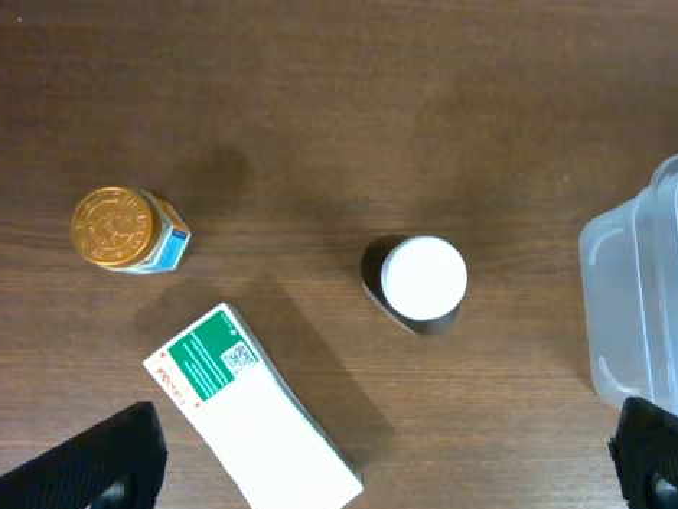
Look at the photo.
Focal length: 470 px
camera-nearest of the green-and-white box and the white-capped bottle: the white-capped bottle
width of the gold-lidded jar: 4 centimetres
